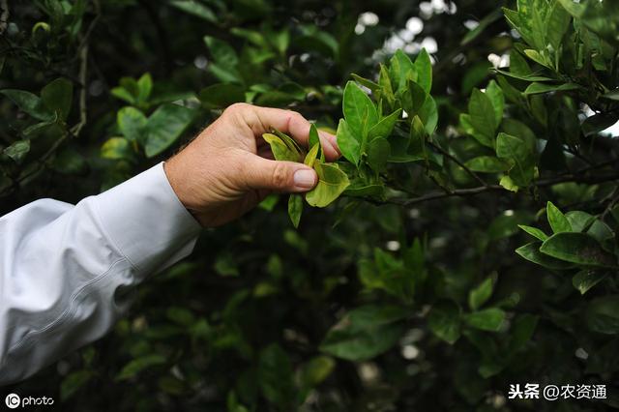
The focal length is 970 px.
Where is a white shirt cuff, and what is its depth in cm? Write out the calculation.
Pixel: (147, 220)
Edge pixels: (119, 185), (177, 259)
Apparent span = √((177 − 119)² + (259 − 185)²) = 94 px
Physical span ≈ 8.0 cm
Depth = focal length × physical span ÷ apparent span = 970 × 8.0 ÷ 94 = 82.6 cm
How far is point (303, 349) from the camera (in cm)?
118.8
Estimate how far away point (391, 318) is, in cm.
93.5
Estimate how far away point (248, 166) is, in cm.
78.4
